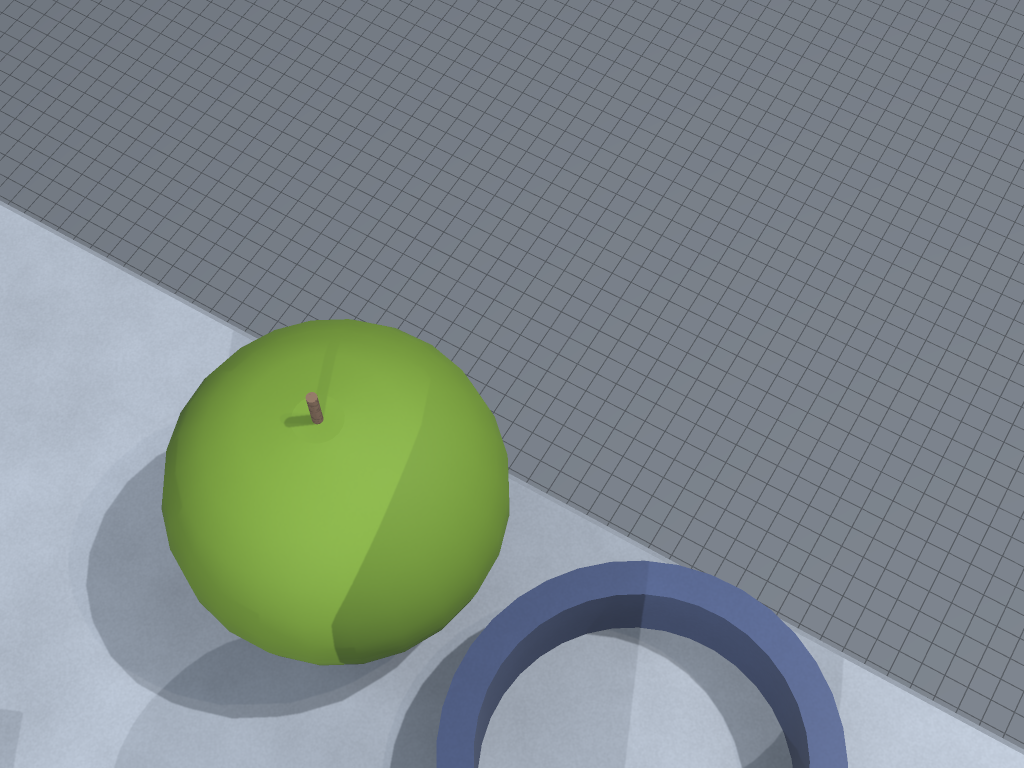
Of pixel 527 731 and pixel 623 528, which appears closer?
pixel 527 731

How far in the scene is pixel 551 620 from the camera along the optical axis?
0.370 metres

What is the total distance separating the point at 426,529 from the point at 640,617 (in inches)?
2.92

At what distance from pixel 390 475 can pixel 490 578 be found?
74mm

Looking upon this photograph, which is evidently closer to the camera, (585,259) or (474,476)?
(474,476)

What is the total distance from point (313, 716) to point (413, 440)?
0.285ft

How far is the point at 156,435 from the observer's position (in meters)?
0.420

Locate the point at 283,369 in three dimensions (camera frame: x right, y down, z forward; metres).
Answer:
(-0.051, -0.003, 0.345)

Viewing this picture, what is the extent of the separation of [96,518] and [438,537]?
11.6 cm

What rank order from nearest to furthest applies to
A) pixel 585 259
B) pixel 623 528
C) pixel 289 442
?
pixel 289 442 < pixel 623 528 < pixel 585 259

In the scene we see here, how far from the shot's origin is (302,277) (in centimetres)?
117.5

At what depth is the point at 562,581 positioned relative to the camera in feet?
1.222

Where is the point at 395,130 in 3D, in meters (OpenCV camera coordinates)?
(-0.093, -0.202, 1.238)

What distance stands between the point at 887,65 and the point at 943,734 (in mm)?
967

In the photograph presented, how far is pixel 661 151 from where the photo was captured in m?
1.223

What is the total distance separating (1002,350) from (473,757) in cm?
86.9

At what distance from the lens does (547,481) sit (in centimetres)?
109.2

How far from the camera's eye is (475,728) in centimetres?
35.6

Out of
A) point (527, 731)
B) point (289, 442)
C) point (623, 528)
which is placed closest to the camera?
point (289, 442)

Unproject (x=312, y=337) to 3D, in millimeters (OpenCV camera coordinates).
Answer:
(-45, -11, 353)

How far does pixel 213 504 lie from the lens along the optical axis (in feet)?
1.106

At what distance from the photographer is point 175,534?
0.349 m
